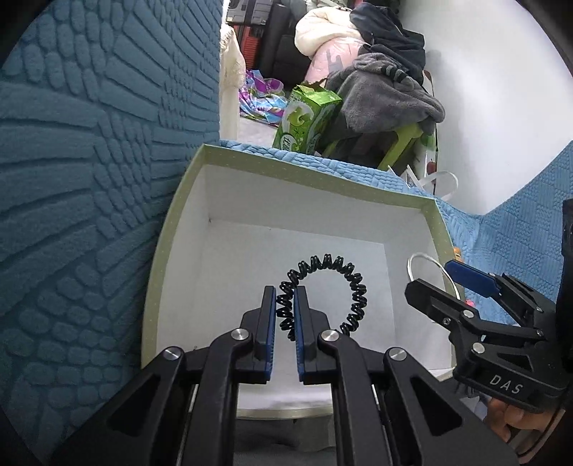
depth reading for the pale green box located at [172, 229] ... 12.8cm
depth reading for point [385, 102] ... 52.0cm
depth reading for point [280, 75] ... 107.7cm
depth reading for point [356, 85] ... 57.6cm
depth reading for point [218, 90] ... 21.8cm
